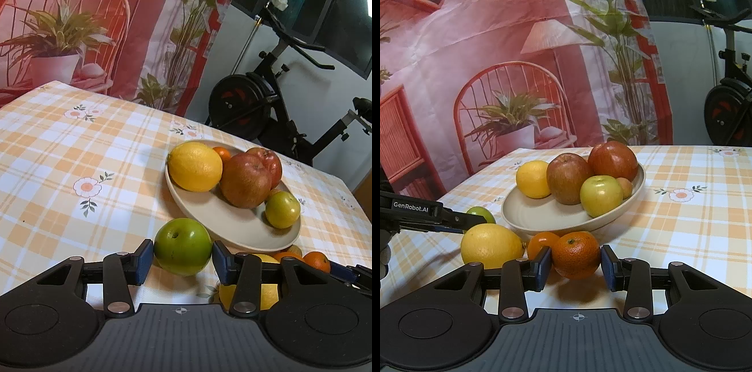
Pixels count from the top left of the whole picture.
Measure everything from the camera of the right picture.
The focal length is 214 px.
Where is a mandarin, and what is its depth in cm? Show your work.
Position in the image: (576, 254)
Edges: (573, 232), (578, 279)
Span in the image = √((578 − 573)² + (279 − 232)²) = 47 px
True span ≈ 3.1 cm
Distance = focal length × true span ÷ span in the image = 214 × 3.1 ÷ 47 = 14.1 cm
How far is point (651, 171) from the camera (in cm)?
31.0
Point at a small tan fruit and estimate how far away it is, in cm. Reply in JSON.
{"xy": [625, 186], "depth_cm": 23.9}
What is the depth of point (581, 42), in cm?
64.4
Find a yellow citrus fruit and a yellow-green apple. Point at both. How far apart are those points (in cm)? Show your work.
Yellow citrus fruit: pixel (533, 178), depth ≈ 29.6 cm
Yellow-green apple: pixel (601, 196), depth ≈ 21.4 cm
Difference in the image plane ≈ 8.9 cm
Depth difference = 29.6 − 21.4 = 8.2 cm
Straight-line distance = √(difference in the image plane² + depth difference²) = √(8.9² + 8.2²) = 12.1 cm
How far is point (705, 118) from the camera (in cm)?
116.4
